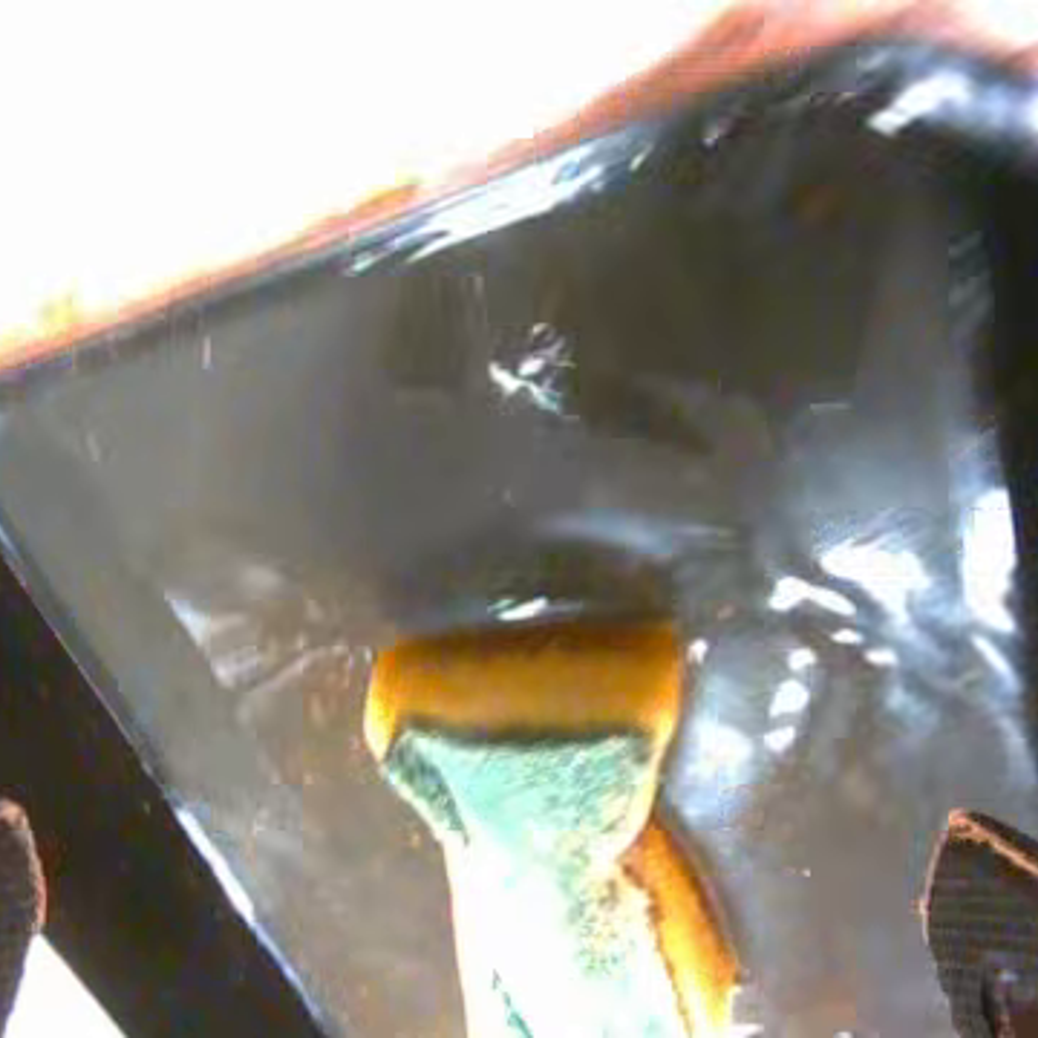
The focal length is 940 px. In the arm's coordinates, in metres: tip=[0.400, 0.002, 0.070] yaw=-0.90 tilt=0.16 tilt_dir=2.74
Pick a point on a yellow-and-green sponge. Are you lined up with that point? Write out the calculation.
Yellow-and-green sponge: at (546, 753)
Where the gripper would land: (539, 518)
Gap right in the image ≈ 0.005 m
Gap up in the image ≈ -0.028 m
Image right, in the arm's axes = (cos(yaw), sin(yaw)) = (cos(-0.90), sin(-0.90)) = (0.622, -0.783)
Image up, in the arm's axes = (-sin(yaw), cos(yaw)) = (0.783, 0.622)
Move = gap right × image right + gap up × image up = 0.005 × (0.622, -0.783) + (-0.028) × (0.783, 0.622) = (-0.019, -0.021) m
Goal = tip + move = (0.400, 0.002) + (-0.019, -0.021) = (0.381, -0.019) m
Distance to move = √((-0.019)² + (-0.021)²) = 0.028 m
Lined up (within 0.02 m)? 0.028 ≥ 0.02, so no
